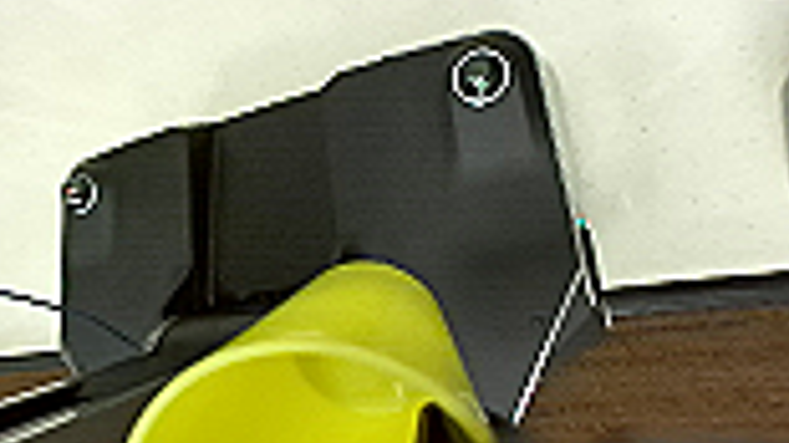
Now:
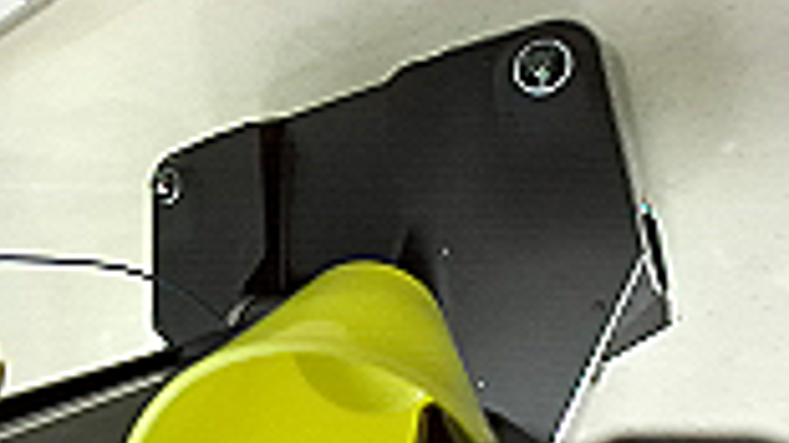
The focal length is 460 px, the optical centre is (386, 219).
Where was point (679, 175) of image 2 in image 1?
[610, 188]
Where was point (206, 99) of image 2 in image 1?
[130, 101]
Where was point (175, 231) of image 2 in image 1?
[87, 245]
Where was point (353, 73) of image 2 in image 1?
[287, 78]
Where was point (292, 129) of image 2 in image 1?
[223, 135]
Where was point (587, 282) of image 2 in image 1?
[528, 296]
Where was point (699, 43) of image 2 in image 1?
[627, 62]
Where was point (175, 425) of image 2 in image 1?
on the gripper
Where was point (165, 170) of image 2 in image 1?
[79, 177]
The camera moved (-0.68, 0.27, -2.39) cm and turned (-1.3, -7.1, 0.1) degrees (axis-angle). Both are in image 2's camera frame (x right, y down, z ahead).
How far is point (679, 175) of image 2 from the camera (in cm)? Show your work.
In image 1: (610, 188)
Lens distortion: small
With the camera's turn undone = (610, 188) rotated by (1.3, 7.1, -0.1) degrees = (686, 174)
Shift in x = 686 - 679 = 7 px, too small to triangulate
Depth ≈ 62.8 cm
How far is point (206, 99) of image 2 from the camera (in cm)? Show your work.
In image 1: (130, 101)
Lens distortion: small
With the camera's turn undone = (130, 101) rotated by (1.3, 7.1, -0.1) degrees = (199, 97)
Shift in x = 199 - 206 = -7 px, too small to triangulate
Depth ≈ 104.9 cm
